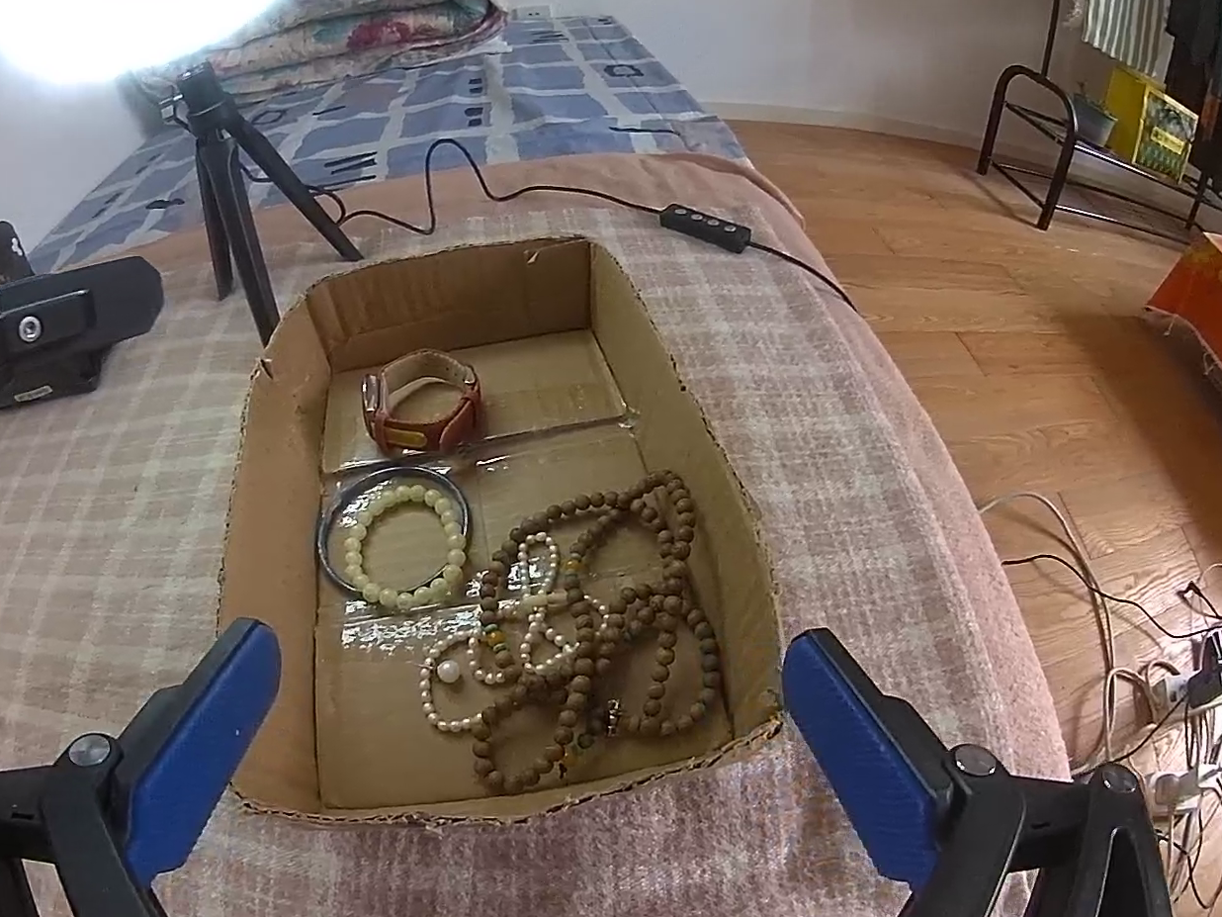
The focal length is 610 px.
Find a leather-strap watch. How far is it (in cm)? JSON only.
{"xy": [397, 435], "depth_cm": 27.8}
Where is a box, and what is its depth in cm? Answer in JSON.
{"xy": [589, 405], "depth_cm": 30.5}
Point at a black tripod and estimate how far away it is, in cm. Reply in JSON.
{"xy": [221, 132], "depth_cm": 30.2}
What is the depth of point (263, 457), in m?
0.24
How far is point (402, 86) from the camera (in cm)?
84.3
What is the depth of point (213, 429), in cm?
32.9
